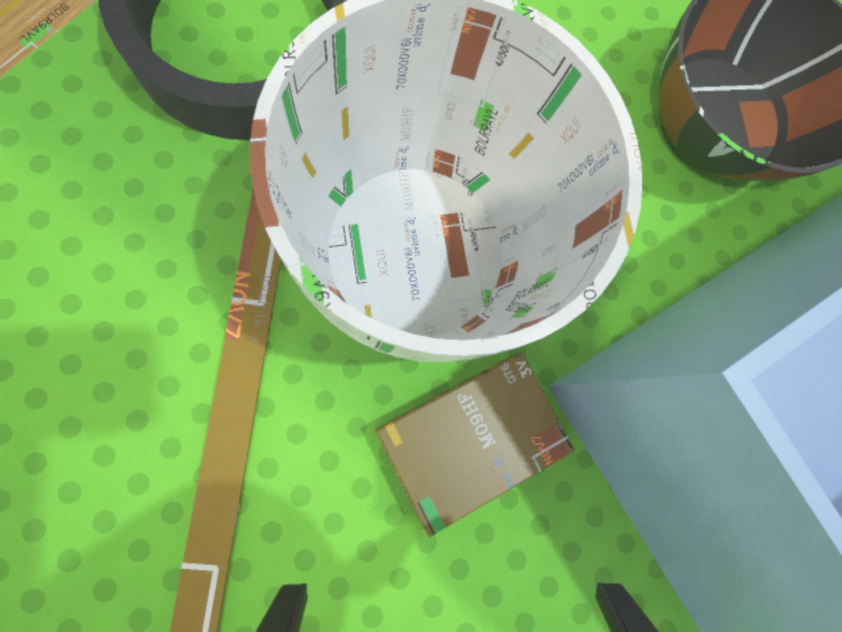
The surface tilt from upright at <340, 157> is 12 degrees.
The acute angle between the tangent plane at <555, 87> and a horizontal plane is 88 degrees.
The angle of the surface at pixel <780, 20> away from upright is 21 degrees.
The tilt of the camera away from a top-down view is 12 degrees.
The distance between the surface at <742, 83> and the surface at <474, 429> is 21 cm.
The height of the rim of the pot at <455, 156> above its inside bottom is 8 cm.
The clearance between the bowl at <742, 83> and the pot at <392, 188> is 6 cm.
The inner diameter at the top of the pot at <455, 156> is 9 cm.
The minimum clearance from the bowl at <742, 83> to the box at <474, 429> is 11 cm.
